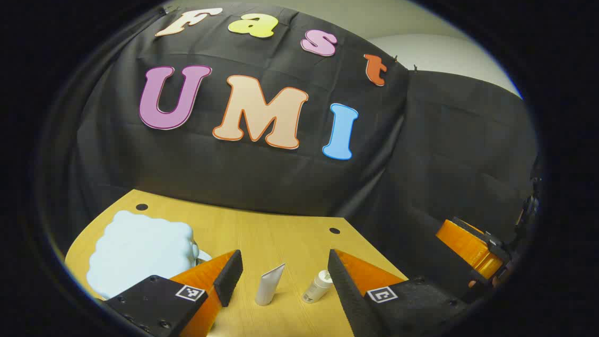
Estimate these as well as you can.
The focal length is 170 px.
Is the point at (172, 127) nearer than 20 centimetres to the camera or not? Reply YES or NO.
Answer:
NO.
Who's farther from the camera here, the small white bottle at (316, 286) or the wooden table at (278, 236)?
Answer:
The wooden table.
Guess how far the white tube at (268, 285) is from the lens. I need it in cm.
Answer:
About 22.9 centimetres.
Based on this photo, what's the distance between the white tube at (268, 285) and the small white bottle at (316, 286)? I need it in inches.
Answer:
About 4.5 inches.
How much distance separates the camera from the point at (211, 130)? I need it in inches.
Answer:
About 22.6 inches.
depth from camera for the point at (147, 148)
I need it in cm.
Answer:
About 49.2 centimetres.
